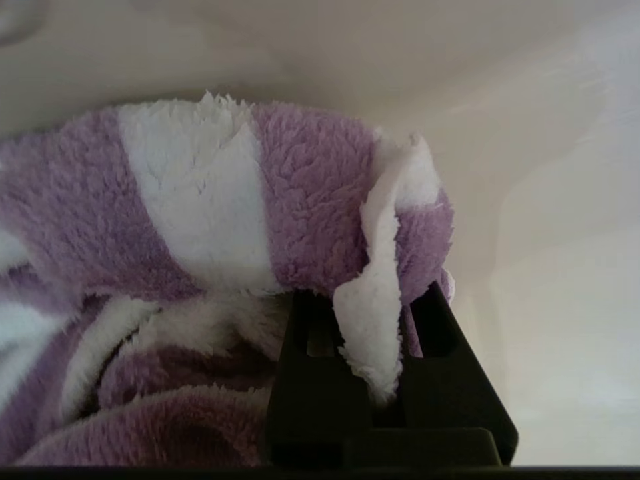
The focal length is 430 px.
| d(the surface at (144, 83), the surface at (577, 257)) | 7.4 inches |
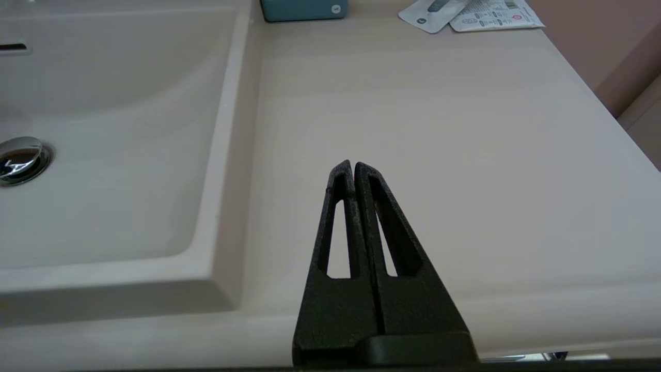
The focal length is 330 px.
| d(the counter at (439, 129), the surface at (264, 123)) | 7.2 inches |
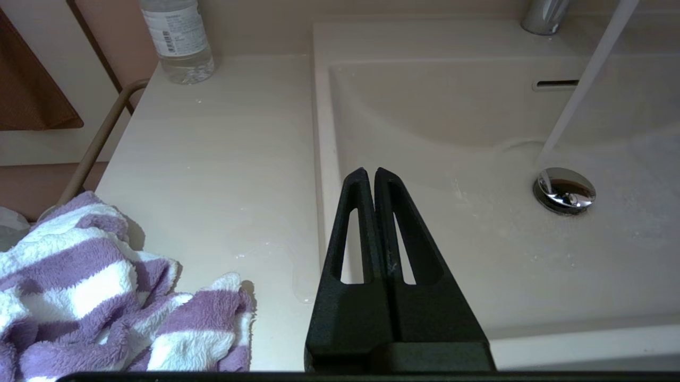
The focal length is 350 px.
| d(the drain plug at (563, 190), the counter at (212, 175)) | 16.0 inches |
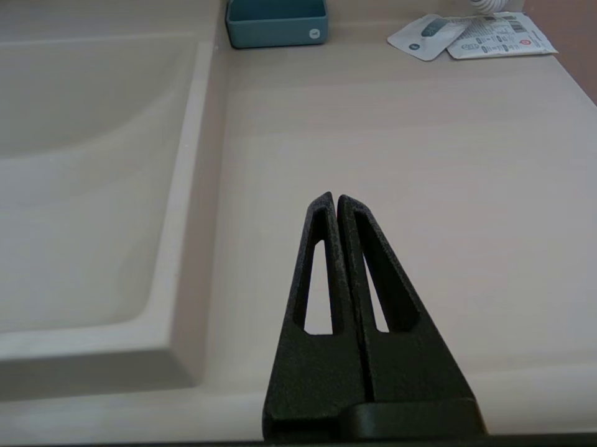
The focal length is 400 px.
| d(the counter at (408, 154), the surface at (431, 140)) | 1.2 inches |
